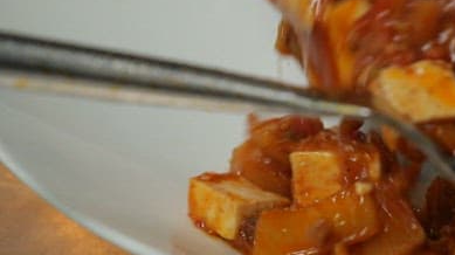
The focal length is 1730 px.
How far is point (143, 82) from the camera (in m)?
0.375
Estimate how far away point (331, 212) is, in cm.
42.5
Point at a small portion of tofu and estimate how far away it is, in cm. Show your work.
Pixel: (227, 202)
Edge pixels: (188, 202), (289, 201)
Apparent size = √((289 − 188)² + (202 − 201)²) = 101 px
Physical size ≈ 2.6 cm
Depth = focal length × physical size / apparent size = 1730 × 2.6 / 101 = 44.5 cm
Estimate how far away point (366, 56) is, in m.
0.408
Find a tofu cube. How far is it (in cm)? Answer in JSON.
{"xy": [420, 91], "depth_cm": 39.3}
